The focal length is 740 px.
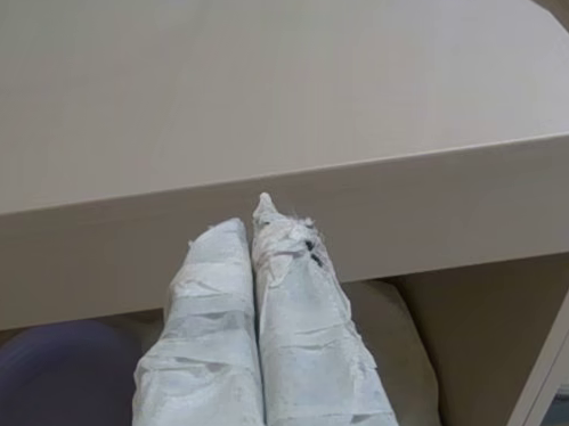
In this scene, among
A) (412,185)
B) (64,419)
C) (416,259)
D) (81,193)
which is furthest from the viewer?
(64,419)

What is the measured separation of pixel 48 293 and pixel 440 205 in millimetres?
209

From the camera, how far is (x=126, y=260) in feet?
1.20

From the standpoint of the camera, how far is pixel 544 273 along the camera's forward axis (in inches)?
20.14

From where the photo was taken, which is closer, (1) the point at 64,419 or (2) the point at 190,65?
(2) the point at 190,65

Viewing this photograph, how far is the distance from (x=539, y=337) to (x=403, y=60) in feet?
0.77

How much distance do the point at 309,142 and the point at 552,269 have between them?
0.22 meters

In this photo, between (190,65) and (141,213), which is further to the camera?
(190,65)

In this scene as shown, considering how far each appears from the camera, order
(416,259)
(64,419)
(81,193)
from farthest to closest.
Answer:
(64,419)
(416,259)
(81,193)

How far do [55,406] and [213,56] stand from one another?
0.45 meters

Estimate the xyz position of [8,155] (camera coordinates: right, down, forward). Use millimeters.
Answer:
(-142, -30, 364)

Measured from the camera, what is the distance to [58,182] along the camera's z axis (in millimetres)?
348

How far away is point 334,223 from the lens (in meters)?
0.38

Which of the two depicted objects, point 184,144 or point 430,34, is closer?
point 184,144

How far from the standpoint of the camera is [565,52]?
42.0 centimetres

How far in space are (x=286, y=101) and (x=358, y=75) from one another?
44 millimetres

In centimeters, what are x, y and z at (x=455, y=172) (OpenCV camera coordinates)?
(8.1, -1.9, 37.3)

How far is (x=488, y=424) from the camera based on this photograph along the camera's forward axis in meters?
0.63

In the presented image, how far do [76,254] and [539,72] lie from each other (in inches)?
10.15

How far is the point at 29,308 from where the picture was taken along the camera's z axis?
38.1 cm

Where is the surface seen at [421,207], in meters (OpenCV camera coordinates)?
(0.067, -0.002, 0.386)

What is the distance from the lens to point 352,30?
443 mm

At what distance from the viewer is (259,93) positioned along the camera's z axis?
0.40 m
